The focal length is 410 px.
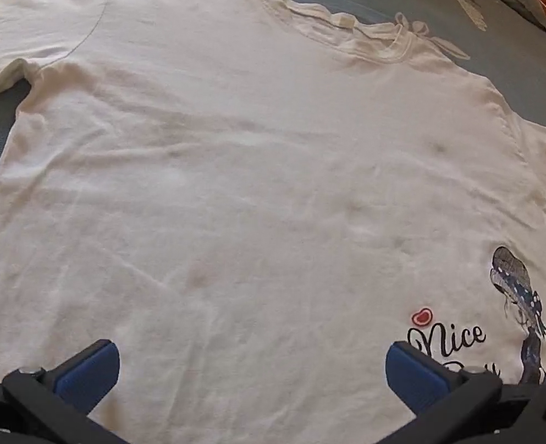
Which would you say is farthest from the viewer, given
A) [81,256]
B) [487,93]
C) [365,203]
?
[487,93]

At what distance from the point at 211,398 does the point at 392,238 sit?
0.475ft

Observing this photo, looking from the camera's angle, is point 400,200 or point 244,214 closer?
point 244,214

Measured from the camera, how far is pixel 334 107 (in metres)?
0.291

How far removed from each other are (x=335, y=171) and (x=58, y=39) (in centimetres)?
20.0

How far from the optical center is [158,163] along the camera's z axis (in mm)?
208

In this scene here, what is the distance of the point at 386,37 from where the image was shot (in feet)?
1.283

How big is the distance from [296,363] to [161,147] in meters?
0.131

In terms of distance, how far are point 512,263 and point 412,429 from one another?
0.894ft

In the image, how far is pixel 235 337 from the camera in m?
0.178

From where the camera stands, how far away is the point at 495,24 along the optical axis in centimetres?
65.1

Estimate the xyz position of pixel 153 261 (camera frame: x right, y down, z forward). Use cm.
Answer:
(-5.4, 1.8, 18.0)

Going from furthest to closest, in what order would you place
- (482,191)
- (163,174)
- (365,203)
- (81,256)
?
(482,191), (365,203), (163,174), (81,256)

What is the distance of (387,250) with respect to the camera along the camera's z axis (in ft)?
0.781

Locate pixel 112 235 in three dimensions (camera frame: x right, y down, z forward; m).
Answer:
(-0.073, 0.006, 0.178)

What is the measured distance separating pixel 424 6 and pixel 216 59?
41.0cm

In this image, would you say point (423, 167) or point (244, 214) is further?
point (423, 167)

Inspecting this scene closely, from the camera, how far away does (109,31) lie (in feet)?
0.790

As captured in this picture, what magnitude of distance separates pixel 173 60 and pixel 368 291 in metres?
0.189

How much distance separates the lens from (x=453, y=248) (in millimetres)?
261

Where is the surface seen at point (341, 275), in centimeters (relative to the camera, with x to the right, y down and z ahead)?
(3.7, 2.9, 21.6)

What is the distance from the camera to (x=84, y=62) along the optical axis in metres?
0.216

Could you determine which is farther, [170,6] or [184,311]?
[170,6]
